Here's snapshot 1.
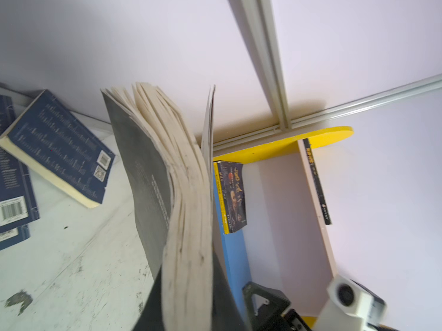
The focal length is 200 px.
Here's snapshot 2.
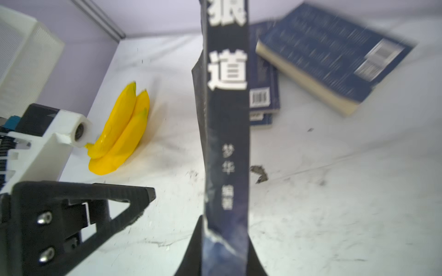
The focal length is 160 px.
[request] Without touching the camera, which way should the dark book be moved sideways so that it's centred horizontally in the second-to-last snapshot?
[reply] Right.
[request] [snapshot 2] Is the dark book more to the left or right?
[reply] Right.
